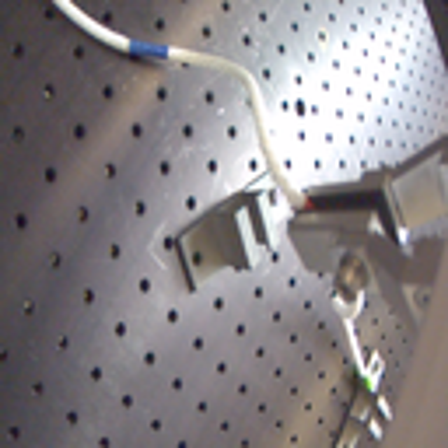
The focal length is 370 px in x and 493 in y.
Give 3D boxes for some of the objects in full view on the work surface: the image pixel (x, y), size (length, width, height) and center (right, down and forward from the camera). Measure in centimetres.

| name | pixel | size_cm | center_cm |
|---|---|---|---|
| metal bracket | [236, 232] | [8.1, 3.5, 2.8] | [1.2, 0.4, 23.9] |

